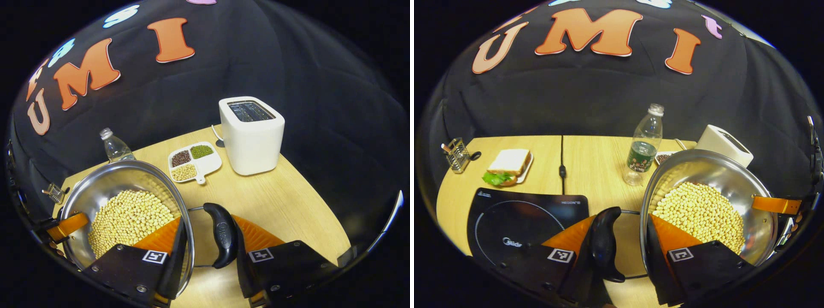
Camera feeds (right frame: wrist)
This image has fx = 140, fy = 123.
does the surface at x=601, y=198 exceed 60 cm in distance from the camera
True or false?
false
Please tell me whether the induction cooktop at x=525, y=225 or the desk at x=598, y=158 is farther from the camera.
the desk
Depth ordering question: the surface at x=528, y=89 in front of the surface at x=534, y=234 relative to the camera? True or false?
false
